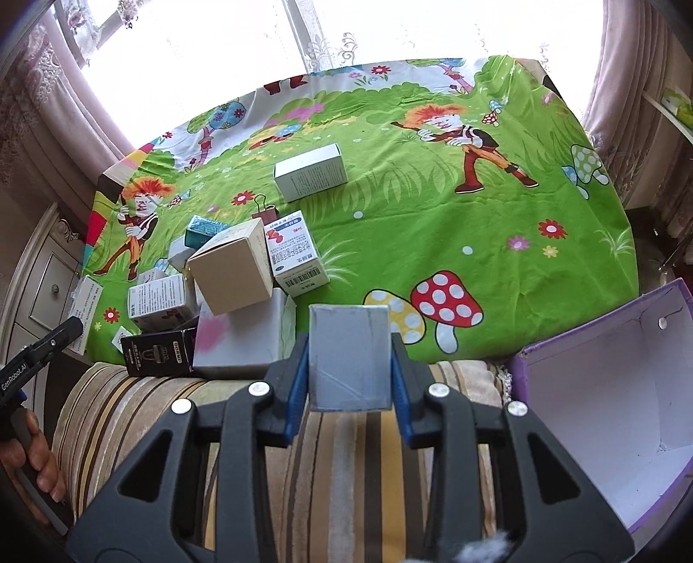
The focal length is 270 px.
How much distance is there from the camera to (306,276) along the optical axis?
22.4 cm

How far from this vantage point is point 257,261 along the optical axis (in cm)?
18.4

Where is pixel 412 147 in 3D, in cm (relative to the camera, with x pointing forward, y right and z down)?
(34.0, 8.6, -17.1)

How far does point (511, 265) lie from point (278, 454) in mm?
233

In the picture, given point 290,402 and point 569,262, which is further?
point 569,262

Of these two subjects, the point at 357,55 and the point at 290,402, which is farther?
the point at 357,55

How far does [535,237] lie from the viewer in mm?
221

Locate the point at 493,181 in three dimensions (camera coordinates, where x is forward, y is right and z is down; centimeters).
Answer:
(27.4, 17.1, -10.5)

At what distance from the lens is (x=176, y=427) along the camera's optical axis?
0.171 feet

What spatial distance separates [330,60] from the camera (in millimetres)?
510

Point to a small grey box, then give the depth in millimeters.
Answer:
[348, 357], 100 millimeters

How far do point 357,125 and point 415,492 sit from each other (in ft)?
1.561

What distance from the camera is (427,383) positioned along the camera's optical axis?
83 millimetres

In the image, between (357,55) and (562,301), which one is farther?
(357,55)

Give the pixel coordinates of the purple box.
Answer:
(607,389)

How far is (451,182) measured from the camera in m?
0.284

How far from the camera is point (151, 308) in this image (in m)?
0.204

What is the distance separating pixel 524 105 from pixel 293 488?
0.506 metres

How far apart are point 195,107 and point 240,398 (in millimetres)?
821
